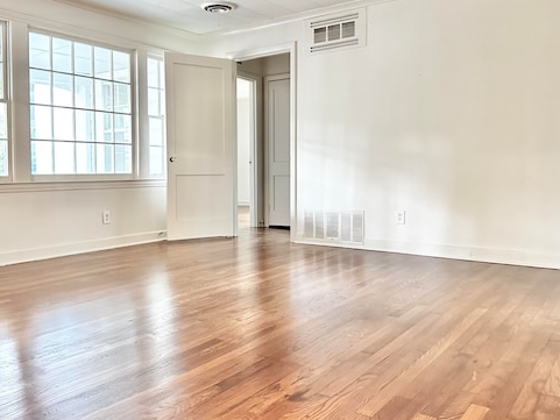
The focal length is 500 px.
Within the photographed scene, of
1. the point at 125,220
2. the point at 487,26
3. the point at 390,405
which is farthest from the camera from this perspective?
the point at 125,220

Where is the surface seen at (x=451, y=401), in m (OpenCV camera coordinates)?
(0.59, 0.66, 1.80)

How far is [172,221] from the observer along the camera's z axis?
5.52 m

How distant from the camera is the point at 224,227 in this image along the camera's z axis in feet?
19.5

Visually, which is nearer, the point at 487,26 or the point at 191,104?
the point at 487,26

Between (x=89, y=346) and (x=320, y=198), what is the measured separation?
344 cm

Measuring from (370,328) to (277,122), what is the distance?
4.91m

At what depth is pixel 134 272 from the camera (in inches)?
154

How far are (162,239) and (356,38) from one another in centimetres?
300

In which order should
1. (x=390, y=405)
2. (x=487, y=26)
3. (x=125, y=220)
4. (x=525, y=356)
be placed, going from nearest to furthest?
(x=390, y=405)
(x=525, y=356)
(x=487, y=26)
(x=125, y=220)

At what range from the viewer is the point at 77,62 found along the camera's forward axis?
4797 mm

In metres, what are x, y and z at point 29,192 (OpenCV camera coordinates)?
(-2.26, -0.16, 4.39)

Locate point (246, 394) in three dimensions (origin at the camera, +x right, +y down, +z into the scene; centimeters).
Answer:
(-12, 66, 181)

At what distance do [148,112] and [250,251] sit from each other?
6.55 feet

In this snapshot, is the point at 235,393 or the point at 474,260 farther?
the point at 474,260

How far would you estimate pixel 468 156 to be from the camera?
4.51m

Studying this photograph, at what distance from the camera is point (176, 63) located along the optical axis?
5.44 m

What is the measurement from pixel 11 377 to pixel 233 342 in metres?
0.94

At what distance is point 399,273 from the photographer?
12.8 ft

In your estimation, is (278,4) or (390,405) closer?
(390,405)

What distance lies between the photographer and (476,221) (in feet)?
14.7

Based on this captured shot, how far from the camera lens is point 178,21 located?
5.46 metres

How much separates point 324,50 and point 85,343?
3.95m
